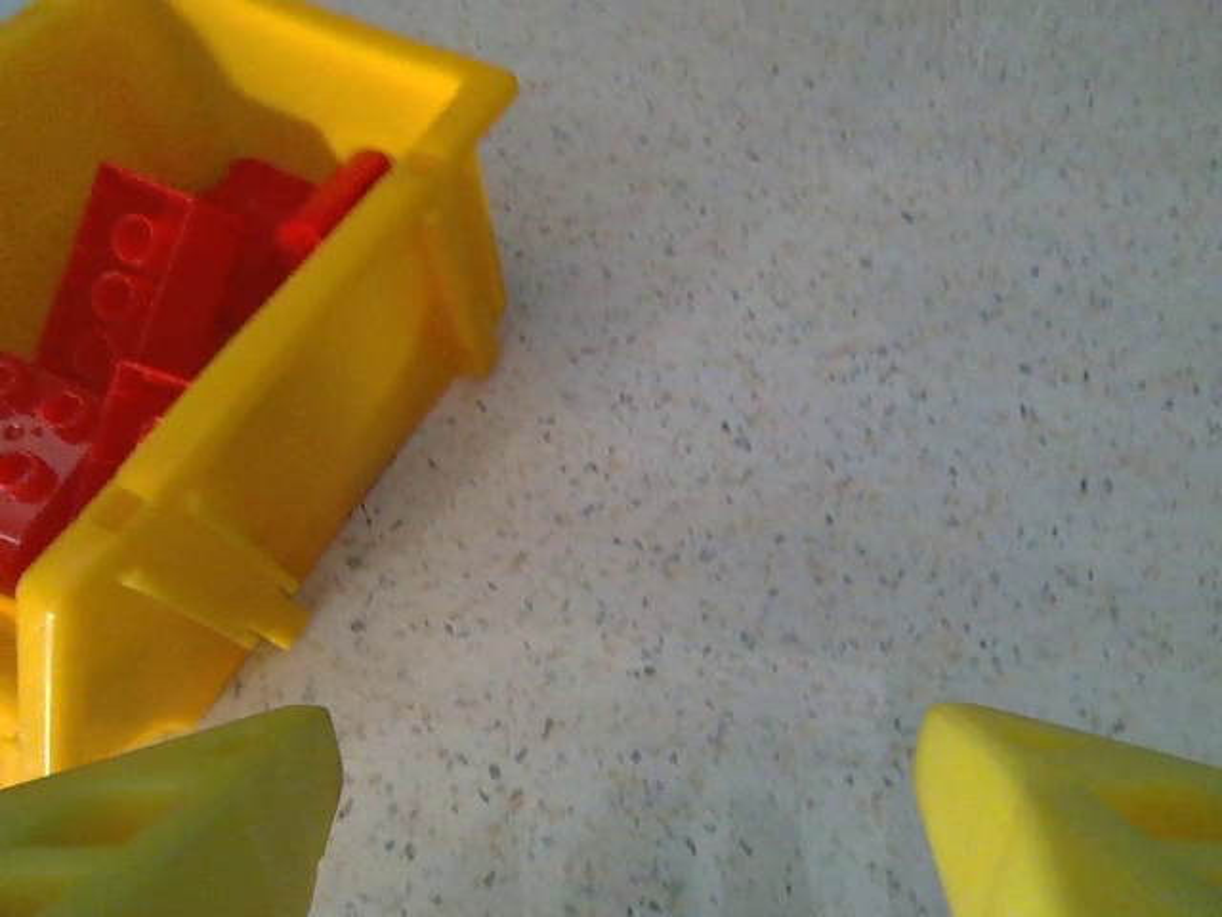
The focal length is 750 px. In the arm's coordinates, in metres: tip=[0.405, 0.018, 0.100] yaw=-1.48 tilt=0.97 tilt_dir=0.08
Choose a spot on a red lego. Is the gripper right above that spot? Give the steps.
Red lego: pixel (155, 253)
Going straight down, the gripper lands at: (621, 807)
Error right in the picture ≈ -0.119 m
Error up in the picture ≈ 0.126 m
Picture right, in the arm's axes = (cos(yaw), sin(yaw)) = (cos(-1.48), sin(-1.48)) = (0.091, -0.996)
Picture up, in the arm's axes = (-sin(yaw), cos(yaw)) = (0.996, 0.091)
Move = error right × picture right + error up × picture up = -0.119 × (0.091, -0.996) + 0.126 × (0.996, 0.091) = (0.115, 0.130) m
Goal = tip + move = (0.405, 0.018) + (0.115, 0.130) = (0.520, 0.148) m
Length of the move = √(0.115² + 0.130²) = 0.174 m
Lined up (within 0.02 m)? 0.174 ≥ 0.02, so no
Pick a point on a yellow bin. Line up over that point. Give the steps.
Yellow bin: pixel (149, 600)
Going straight down, the gripper lands at: (621, 807)
Error right in the picture ≈ -0.084 m
Error up in the picture ≈ 0.029 m
Picture right, in the arm's axes = (cos(yaw), sin(yaw)) = (cos(-1.48), sin(-1.48)) = (0.091, -0.996)
Picture up, in the arm's axes = (-sin(yaw), cos(yaw)) = (0.996, 0.091)
Move = error right × picture right + error up × picture up = -0.084 × (0.091, -0.996) + 0.029 × (0.996, 0.091) = (0.021, 0.086) m
Goal = tip + move = (0.405, 0.018) + (0.021, 0.086) = (0.426, 0.104) m
Length of the move = √(0.021² + 0.086²) = 0.089 m
Already lined up (within 0.02 m)? 0.089 ≥ 0.02, so no
